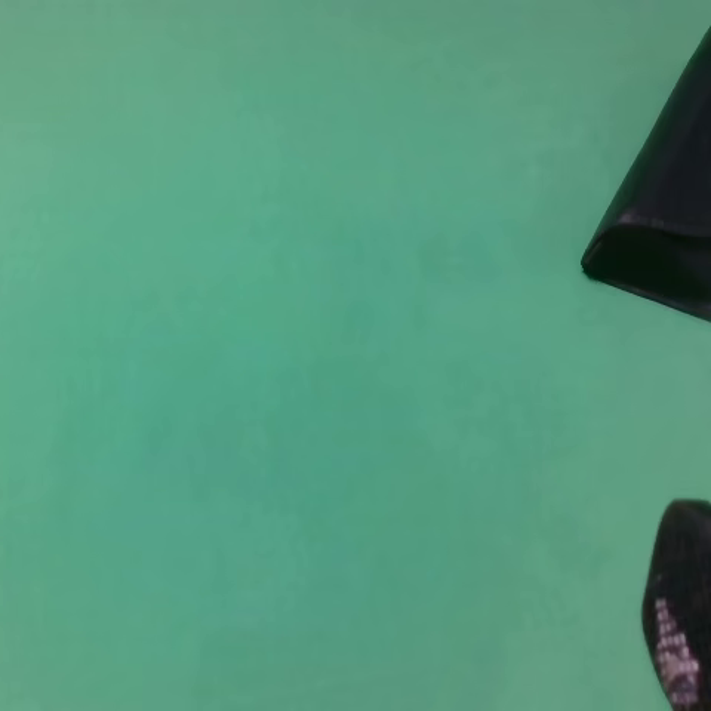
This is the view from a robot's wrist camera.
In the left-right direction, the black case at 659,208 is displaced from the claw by 7.3 inches right.
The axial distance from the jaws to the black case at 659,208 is 11.8 inches.
